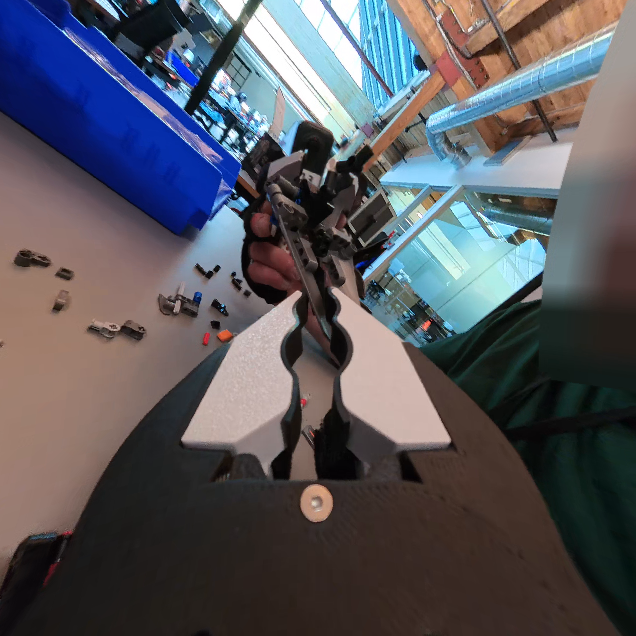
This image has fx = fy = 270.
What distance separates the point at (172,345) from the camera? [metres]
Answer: ~0.221 m.
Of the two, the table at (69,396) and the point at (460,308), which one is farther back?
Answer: The point at (460,308).
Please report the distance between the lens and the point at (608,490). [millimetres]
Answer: ~201 mm.
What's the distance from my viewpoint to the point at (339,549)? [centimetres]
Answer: ~4.3 cm.
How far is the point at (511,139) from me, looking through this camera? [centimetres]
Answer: ~363.2 cm.
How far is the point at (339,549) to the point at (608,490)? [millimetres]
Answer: ~283 mm.
